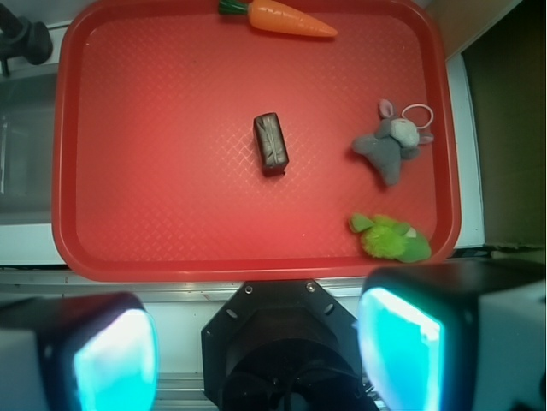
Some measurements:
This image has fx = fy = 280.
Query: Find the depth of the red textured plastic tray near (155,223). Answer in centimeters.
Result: 28.0
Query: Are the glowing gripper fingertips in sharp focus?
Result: No, the glowing fingertips look blurry.
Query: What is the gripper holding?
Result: The gripper isn't holding anything; its fingers are open and empty.
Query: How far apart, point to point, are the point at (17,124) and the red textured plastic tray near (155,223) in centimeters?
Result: 19.9
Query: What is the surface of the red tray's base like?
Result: Finely textured
